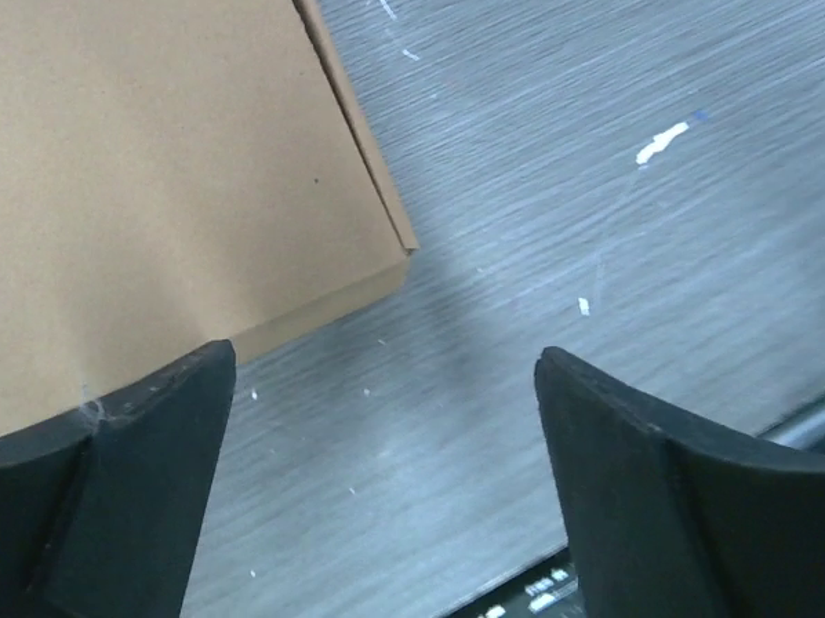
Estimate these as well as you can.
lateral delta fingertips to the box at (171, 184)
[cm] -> 6.9 centimeters to the left.
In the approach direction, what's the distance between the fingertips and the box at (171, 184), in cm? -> Approximately 5.7 centimeters.
